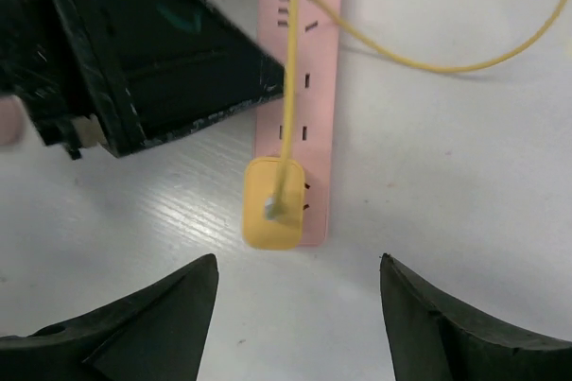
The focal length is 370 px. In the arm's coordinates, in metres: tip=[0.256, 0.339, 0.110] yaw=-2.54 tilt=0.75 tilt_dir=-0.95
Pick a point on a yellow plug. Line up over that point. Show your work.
Yellow plug: at (275, 204)
Spot straight below the gripper: (300, 250)
Gap right in the picture ≈ -0.011 m
Gap up in the picture ≈ 0.022 m
Picture right, in the arm's axes = (cos(yaw), sin(yaw)) = (cos(-2.54), sin(-2.54)) = (-0.824, -0.566)
Picture up, in the arm's axes = (-sin(yaw), cos(yaw)) = (0.566, -0.824)
Move = gap right × picture right + gap up × picture up = -0.011 × (-0.824, -0.566) + 0.022 × (0.566, -0.824) = (0.022, -0.012) m
New position = tip + move = (0.256, 0.339) + (0.022, -0.012) = (0.278, 0.327) m
Length of the move = √(0.022² + (-0.012)²) = 0.025 m
Lined up before moving (within 0.02 m)? 0.025 ≥ 0.02, so no
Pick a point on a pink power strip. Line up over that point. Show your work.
Pink power strip: at (320, 88)
Spot straight below the gripper: (300, 250)
Gap right in the picture ≈ 0.009 m
Gap up in the picture ≈ 0.082 m
Picture right, in the arm's axes = (cos(yaw), sin(yaw)) = (cos(-2.54), sin(-2.54)) = (-0.824, -0.566)
Picture up, in the arm's axes = (-sin(yaw), cos(yaw)) = (0.566, -0.824)
Move = gap right × picture right + gap up × picture up = 0.009 × (-0.824, -0.566) + 0.082 × (0.566, -0.824) = (0.039, -0.073) m
New position = tip + move = (0.256, 0.339) + (0.039, -0.073) = (0.295, 0.266) m
Length of the move = √(0.039² + (-0.073)²) = 0.083 m
Lined up before moving (within 0.02 m)? 0.083 ≥ 0.02, so no
